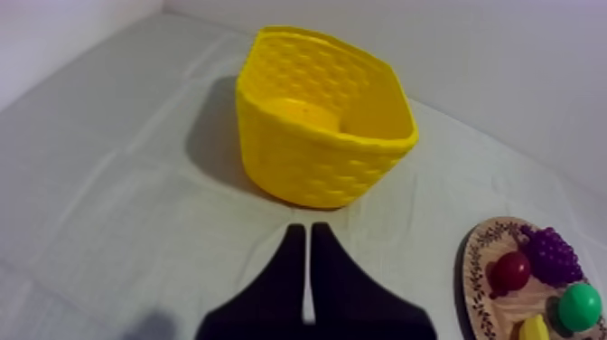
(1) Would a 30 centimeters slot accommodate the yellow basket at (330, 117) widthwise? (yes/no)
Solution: Yes.
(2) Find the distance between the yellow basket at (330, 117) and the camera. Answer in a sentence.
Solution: The distance from the camera to the yellow basket at (330, 117) is 52.7 centimeters.
